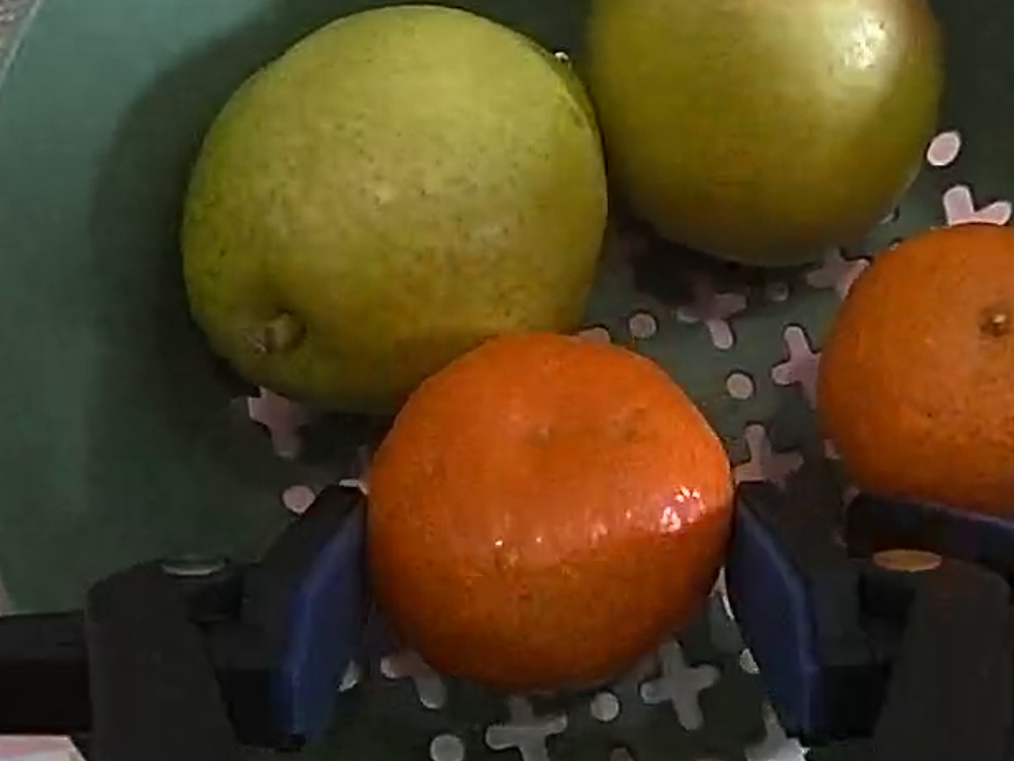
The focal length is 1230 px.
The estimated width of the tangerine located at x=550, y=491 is 4.0 cm.
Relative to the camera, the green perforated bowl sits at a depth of 14.1 cm.
